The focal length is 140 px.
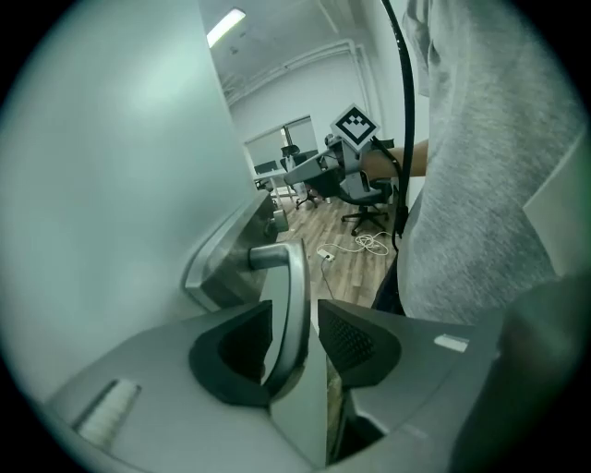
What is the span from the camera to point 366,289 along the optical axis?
3.349ft

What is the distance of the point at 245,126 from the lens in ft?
9.523

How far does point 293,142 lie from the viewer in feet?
9.337

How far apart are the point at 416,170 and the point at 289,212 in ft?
8.210

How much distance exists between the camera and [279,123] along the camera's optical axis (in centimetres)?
260.1

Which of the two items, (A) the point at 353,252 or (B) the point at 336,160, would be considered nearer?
(B) the point at 336,160

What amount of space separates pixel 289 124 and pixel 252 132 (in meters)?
1.010

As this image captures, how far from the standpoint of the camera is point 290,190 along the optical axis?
3436 millimetres

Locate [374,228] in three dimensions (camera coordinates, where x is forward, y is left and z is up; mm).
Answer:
(1574, -988, 64)

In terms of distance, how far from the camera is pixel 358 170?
0.710ft

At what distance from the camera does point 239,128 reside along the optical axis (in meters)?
2.994

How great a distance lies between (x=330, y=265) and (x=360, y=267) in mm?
295

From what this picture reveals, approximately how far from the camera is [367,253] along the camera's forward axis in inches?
51.72

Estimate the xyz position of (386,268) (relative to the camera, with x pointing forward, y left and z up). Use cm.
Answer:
(110.7, -83.6, -31.5)

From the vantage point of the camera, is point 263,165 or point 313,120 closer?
point 313,120

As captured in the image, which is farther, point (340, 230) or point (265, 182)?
point (265, 182)

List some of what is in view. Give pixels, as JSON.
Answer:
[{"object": "handle", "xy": [294, 272]}]

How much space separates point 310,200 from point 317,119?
5.378 ft
